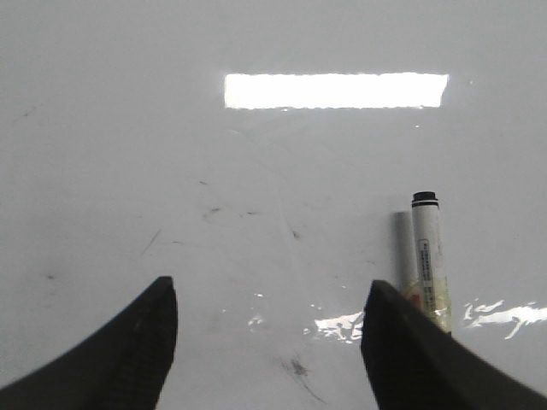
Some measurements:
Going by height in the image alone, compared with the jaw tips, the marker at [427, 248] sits higher.
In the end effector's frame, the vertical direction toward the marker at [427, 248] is down.
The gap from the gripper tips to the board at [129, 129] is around 16.0 centimeters.
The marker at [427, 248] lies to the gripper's right.
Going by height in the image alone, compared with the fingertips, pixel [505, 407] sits lower.
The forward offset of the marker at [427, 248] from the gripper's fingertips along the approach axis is 12.1 centimeters.
